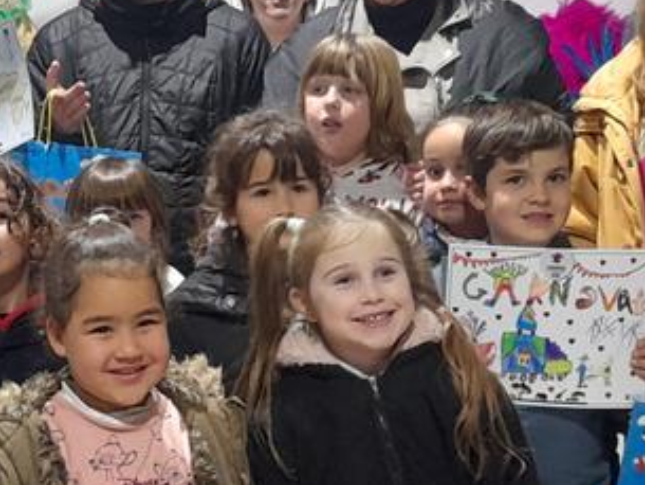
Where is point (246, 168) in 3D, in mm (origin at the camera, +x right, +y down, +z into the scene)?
(-132, -127, 2833)

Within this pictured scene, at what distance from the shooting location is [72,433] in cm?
226

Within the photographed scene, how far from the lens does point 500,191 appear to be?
2.89 meters

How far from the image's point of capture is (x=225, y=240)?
286cm

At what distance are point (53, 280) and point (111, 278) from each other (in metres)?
0.10

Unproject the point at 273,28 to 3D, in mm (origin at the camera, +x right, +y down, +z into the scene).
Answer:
(-117, -500, 3888)

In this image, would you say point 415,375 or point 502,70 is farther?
point 502,70

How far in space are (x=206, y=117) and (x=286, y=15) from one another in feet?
1.07

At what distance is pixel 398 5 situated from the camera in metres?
3.71

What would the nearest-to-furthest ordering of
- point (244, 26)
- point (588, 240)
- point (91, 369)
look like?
point (91, 369)
point (588, 240)
point (244, 26)

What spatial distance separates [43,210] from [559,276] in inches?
34.3

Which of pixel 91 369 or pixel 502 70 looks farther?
pixel 502 70

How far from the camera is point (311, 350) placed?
241cm

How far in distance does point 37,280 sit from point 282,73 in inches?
43.7

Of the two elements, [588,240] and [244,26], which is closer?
[588,240]

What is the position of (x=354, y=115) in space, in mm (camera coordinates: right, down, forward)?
(59, -246, 3229)

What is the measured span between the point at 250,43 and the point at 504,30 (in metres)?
0.61

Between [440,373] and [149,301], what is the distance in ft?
1.50

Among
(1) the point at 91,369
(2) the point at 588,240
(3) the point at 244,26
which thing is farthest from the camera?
(3) the point at 244,26

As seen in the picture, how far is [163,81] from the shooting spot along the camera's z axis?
12.3 ft

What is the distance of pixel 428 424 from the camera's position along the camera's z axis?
2.41 m

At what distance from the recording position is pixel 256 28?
3901mm

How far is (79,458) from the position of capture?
88.5 inches
